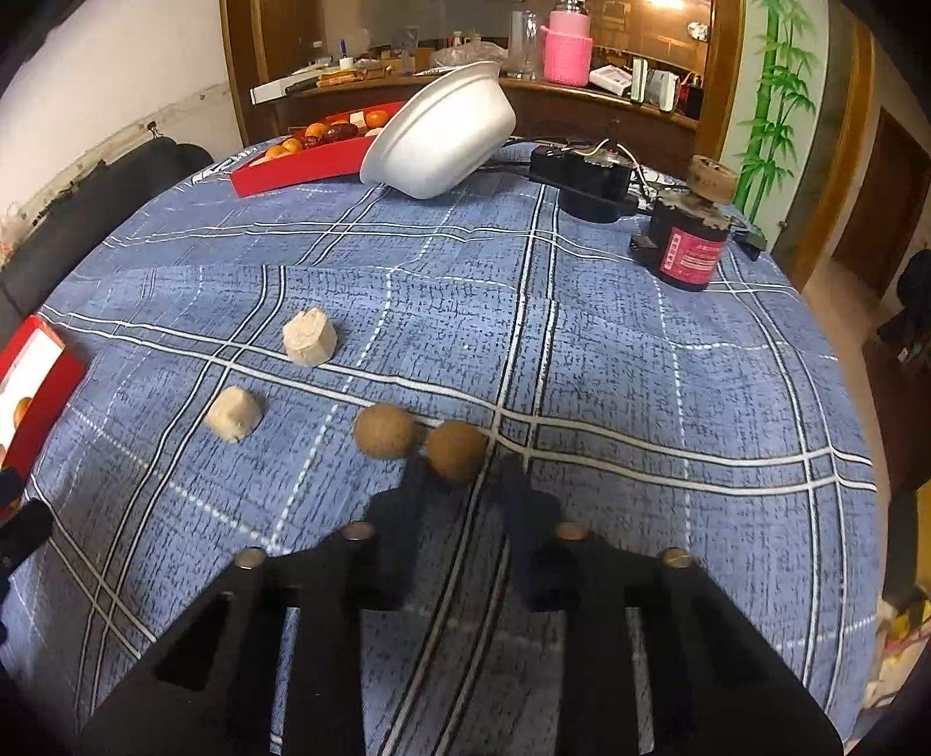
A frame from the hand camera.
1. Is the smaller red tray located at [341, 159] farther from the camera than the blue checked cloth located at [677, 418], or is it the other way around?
the smaller red tray
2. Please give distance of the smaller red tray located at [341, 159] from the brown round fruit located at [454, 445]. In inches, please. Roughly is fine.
around 12 inches
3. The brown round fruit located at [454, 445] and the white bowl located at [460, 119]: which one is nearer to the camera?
the brown round fruit
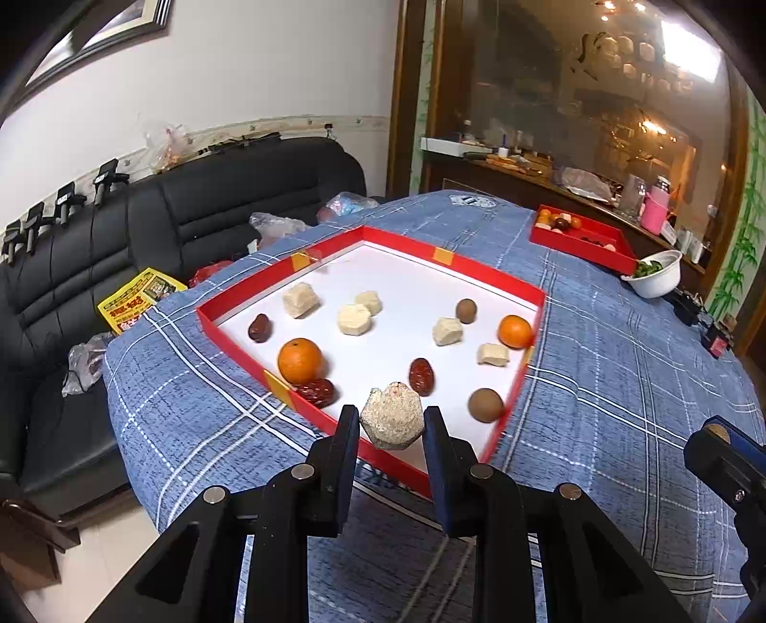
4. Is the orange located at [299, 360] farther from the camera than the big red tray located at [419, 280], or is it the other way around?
the big red tray
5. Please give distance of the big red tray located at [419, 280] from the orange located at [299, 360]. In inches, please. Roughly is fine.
around 7 inches
